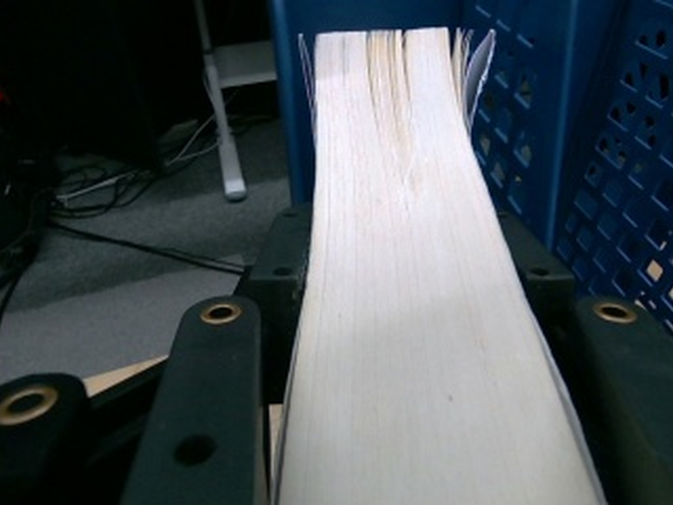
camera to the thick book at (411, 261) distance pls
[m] 0.086
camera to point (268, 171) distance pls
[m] 1.759
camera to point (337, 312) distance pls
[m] 0.080
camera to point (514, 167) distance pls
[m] 0.168
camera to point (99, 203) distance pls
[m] 1.655
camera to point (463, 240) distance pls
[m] 0.088
